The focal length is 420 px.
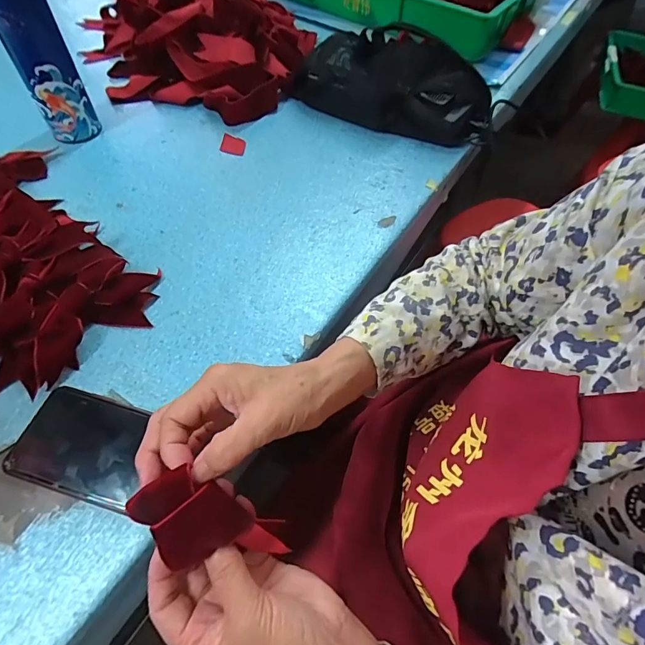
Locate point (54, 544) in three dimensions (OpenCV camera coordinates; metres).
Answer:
(-0.200, 0.165, 0.326)

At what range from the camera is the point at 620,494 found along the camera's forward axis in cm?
20.3

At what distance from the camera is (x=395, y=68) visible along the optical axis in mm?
555

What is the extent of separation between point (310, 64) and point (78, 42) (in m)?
0.45

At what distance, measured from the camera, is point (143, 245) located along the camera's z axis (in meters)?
0.48

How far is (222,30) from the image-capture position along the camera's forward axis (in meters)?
0.65

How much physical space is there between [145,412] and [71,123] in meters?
0.42

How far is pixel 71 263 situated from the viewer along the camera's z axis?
418 millimetres

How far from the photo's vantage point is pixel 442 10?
0.69 meters

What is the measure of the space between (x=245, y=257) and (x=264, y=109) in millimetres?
291

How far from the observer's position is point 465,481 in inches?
11.46

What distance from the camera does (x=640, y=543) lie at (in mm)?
194

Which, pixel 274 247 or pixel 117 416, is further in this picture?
pixel 274 247

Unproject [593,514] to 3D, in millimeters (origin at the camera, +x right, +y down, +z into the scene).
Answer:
(140, 99, 218)

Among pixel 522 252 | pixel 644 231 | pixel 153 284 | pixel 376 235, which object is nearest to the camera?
pixel 644 231

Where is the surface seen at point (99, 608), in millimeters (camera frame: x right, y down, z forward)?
(-156, 200, 309)

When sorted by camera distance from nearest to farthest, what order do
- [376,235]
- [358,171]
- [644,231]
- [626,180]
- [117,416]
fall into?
[644,231] < [626,180] < [117,416] < [376,235] < [358,171]

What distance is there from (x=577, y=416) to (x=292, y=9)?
92.3 cm

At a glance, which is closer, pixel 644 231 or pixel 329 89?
pixel 644 231

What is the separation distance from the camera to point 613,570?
185 millimetres

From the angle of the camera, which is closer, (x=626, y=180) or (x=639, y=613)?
(x=639, y=613)

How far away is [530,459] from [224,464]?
0.18 meters

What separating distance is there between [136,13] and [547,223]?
29.33 inches
